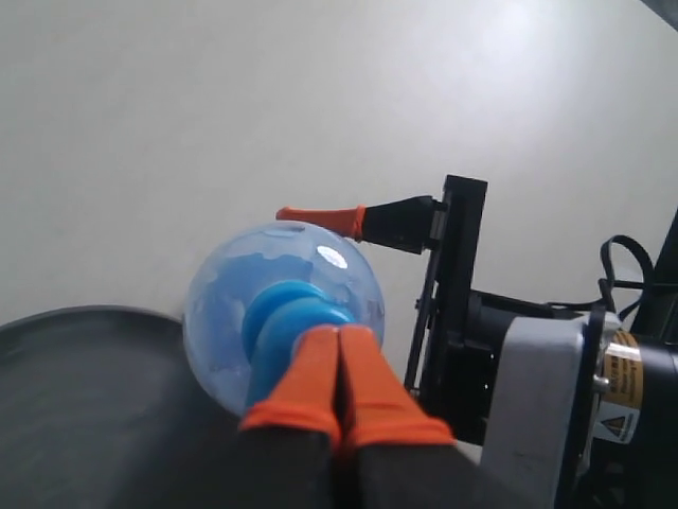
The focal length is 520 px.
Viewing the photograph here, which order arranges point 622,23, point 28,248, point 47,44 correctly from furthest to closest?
point 622,23 → point 47,44 → point 28,248

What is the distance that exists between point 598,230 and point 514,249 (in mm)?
102

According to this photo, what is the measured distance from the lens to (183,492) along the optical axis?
60 millimetres

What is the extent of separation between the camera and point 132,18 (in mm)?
436

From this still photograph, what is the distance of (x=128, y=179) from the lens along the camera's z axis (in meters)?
0.39

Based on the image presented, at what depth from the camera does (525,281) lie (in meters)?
0.46

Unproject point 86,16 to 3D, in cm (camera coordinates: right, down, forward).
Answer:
(-20.1, -17.2, 42.3)

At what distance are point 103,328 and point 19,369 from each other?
0.05m

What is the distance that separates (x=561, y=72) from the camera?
1.875 ft

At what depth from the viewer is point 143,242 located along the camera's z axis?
1.232 feet

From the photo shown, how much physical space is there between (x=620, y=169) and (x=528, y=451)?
453 millimetres

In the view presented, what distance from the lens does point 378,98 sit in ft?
1.59

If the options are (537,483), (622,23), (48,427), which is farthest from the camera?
(622,23)

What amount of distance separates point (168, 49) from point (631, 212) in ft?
1.53

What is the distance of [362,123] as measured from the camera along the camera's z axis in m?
0.47

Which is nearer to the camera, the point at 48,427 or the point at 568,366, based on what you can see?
the point at 568,366

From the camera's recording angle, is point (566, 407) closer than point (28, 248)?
Yes

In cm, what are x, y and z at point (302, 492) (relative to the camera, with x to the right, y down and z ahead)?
(-0.4, 3.0, 6.0)

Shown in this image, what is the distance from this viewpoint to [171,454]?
0.33 meters

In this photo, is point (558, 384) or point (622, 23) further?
point (622, 23)

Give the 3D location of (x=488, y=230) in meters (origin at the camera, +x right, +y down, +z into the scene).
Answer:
(0.137, 0.000, 0.471)

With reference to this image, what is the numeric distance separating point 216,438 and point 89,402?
0.270ft

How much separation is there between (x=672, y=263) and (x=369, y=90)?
0.34 metres
